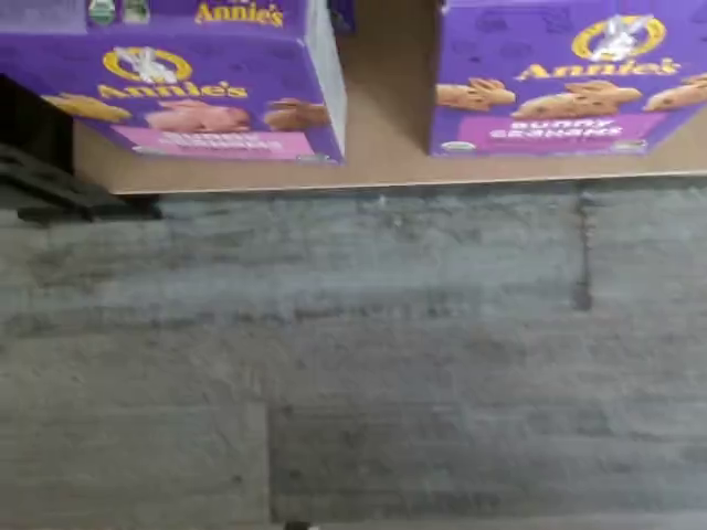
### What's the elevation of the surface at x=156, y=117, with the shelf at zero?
0.106 metres

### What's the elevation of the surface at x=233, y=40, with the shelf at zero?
0.195 metres

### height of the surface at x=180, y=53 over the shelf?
0.182 metres

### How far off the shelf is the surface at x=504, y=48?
0.166 metres

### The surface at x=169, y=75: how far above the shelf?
0.161 metres

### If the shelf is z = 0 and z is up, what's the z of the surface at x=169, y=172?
0.000 metres

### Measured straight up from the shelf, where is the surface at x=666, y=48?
0.161 metres

